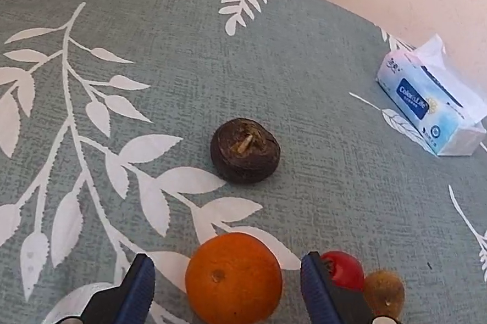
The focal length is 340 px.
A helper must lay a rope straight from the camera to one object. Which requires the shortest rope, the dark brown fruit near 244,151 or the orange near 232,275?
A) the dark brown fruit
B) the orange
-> B
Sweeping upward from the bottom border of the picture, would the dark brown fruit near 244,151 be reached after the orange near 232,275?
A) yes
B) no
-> A
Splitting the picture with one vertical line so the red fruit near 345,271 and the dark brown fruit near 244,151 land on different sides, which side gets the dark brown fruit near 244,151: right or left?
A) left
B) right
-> A
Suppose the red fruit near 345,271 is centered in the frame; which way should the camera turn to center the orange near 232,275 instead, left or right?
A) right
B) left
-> B
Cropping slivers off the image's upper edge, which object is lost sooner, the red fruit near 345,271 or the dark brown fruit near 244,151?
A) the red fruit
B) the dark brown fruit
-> B
